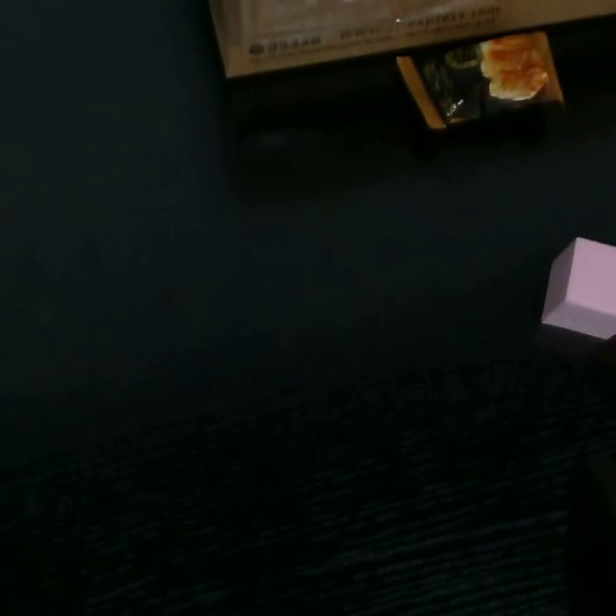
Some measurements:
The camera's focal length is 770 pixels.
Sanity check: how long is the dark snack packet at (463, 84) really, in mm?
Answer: Estimated 84 mm.
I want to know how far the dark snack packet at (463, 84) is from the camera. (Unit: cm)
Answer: Its depth is about 43.9 cm.
